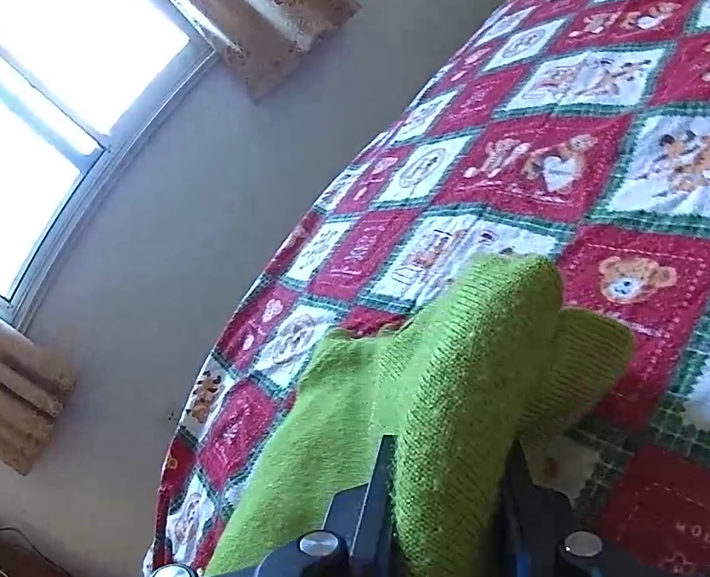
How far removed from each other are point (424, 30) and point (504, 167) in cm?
125.3

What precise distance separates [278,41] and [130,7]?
50.0 cm

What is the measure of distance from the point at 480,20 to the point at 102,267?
1361 millimetres

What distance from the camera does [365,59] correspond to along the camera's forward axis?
1312 mm

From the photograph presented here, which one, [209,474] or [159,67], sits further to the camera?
[159,67]

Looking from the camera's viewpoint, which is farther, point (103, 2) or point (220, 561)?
point (103, 2)

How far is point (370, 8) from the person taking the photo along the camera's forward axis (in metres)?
1.283

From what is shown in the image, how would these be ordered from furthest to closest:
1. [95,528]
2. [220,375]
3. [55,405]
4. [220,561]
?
[95,528] > [55,405] > [220,375] > [220,561]

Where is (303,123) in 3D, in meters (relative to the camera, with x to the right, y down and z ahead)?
(-0.154, -0.457, 1.305)

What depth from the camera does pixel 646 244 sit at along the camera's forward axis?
7.77 inches

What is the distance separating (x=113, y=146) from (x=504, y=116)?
1.148 metres

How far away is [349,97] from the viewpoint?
4.346ft

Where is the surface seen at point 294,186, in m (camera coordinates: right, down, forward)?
(-0.171, -0.281, 1.328)

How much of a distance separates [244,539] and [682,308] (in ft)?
0.686

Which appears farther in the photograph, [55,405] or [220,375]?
[55,405]

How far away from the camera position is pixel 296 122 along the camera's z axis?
1.299m

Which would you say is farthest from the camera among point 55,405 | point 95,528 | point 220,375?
point 95,528

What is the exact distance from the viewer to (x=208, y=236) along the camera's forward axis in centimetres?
127.5

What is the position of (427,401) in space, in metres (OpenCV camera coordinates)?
(0.015, 0.024, 0.100)

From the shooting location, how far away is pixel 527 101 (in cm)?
36.2

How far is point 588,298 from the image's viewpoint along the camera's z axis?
0.206 metres

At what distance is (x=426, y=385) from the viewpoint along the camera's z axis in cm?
10.4

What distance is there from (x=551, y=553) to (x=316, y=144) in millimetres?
1341
